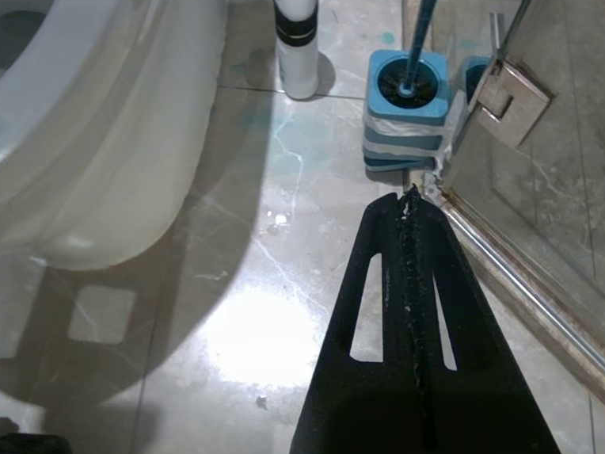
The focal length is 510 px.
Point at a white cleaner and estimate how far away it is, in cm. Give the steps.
Pixel: (296, 26)
Opposite edges: (275, 26), (318, 24)
Size in the image = √((318 - 275)² + (26 - 24)²) = 43 px
Physical size ≈ 5.6 cm
Distance from the camera = focal length × physical size / size in the image = 510 × 5.6 / 43 = 66.4 cm
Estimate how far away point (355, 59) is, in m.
0.843
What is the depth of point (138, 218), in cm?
66.1
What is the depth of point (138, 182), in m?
0.618
